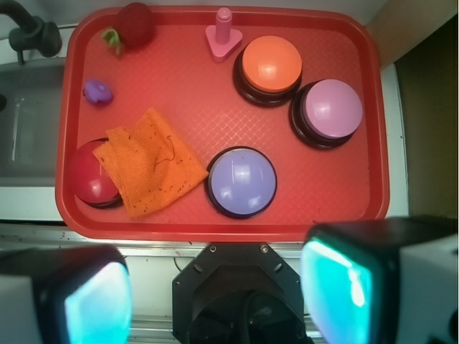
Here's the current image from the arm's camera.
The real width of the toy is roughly 3.2 centimetres.
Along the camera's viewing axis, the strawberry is 27.6 centimetres out.
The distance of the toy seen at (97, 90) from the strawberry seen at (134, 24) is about 9.2 centimetres.
